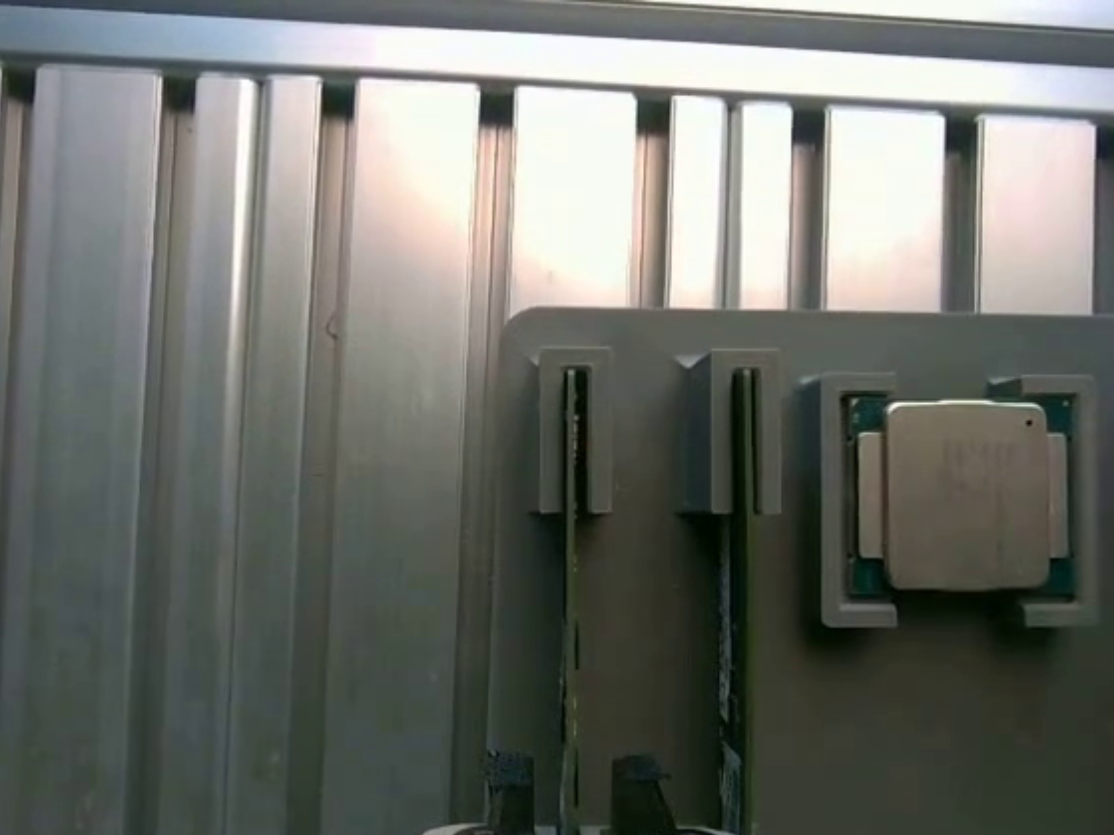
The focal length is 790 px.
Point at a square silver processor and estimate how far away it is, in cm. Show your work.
Pixel: (967, 463)
Endpoints: (968, 401), (968, 590)
Span in the image = 590 - 401 = 189 px
Actual span ~ 4.3 cm
Depth = focal length * actual span / span in the image = 790 * 4.3 / 189 = 18.0 cm
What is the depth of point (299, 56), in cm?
19.5
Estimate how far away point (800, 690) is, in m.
0.187
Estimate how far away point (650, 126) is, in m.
0.200
